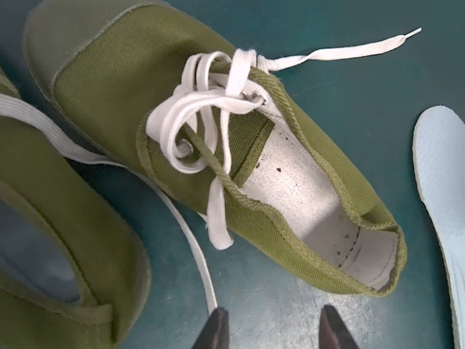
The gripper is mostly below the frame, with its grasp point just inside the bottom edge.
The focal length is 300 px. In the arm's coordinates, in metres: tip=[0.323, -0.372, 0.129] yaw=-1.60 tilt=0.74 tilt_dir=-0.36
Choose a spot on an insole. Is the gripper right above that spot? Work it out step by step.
Insole: pixel (452, 173)
Going straight down, the gripper lands at: (224, 279)
Error right in the image ≈ 0.201 m
Error up in the image ≈ 0.077 m
Image right, in the arm's axes = (cos(yaw), sin(yaw)) = (cos(-1.60), sin(-1.60)) = (-0.029, -1.000)
Image up, in the arm's axes = (-sin(yaw), cos(yaw)) = (1.000, -0.029)
Move = error right · image right + error up · image up = 0.201 · (-0.029, -1.000) + 0.077 · (1.000, -0.029) = (0.071, -0.203) m
Target = tip + move = (0.323, -0.372) + (0.071, -0.203) = (0.394, -0.575) m
Length of the move = √(0.071² + (-0.203)²) = 0.215 m
Lined up (within 0.02 m)? 0.215 ≥ 0.02, so no
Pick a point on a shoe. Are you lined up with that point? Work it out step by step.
Shoe: pixel (141, 76)
Going straight down, the gripper lands at: (224, 279)
Error right in the image ≈ -0.056 m
Error up in the image ≈ 0.107 m
Image right, in the arm's axes = (cos(yaw), sin(yaw)) = (cos(-1.60), sin(-1.60)) = (-0.029, -1.000)
Image up, in the arm's axes = (-sin(yaw), cos(yaw)) = (1.000, -0.029)
Move = error right · image right + error up · image up = -0.056 · (-0.029, -1.000) + 0.107 · (1.000, -0.029) = (0.109, 0.053) m
Target = tip + move = (0.323, -0.372) + (0.109, 0.053) = (0.432, -0.319) m
Length of the move = √(0.109² + 0.053²) = 0.121 m
Lined up (within 0.02 m)? 0.121 ≥ 0.02, so no
